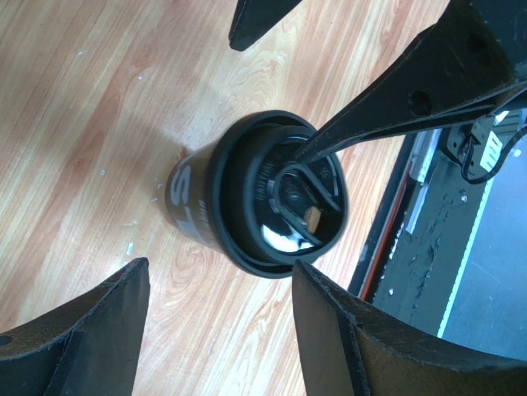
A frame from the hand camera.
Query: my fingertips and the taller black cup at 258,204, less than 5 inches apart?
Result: yes
